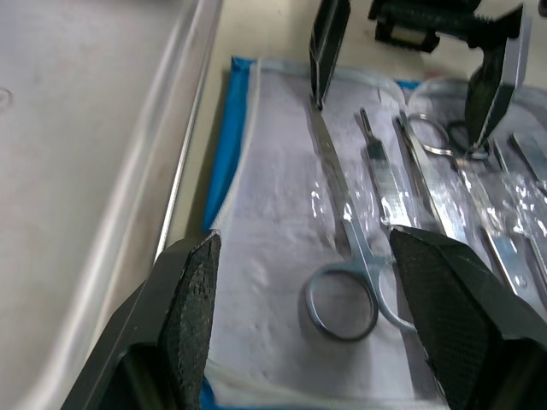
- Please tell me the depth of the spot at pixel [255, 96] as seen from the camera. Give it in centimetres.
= 17.1
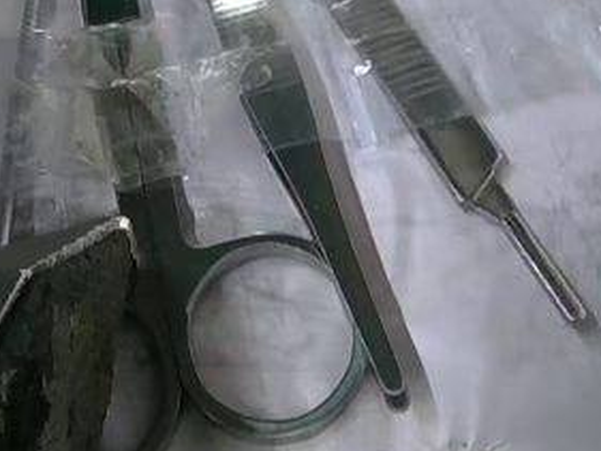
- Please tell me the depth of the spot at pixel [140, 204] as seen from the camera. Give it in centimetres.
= 11.1
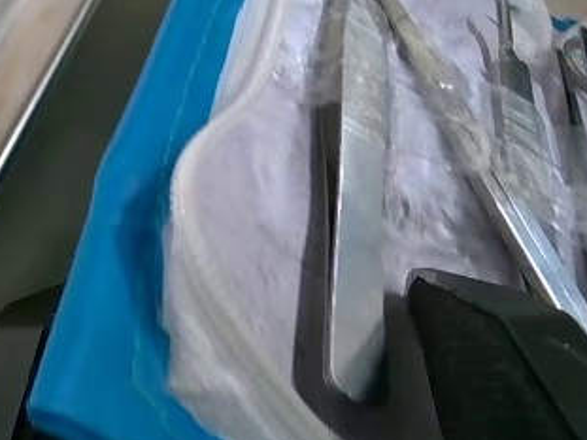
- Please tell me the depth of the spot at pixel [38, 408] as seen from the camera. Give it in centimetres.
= 6.3
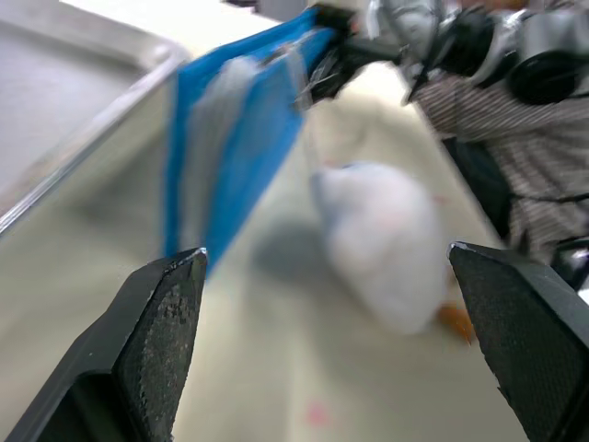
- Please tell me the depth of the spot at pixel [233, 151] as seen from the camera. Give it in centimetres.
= 13.5
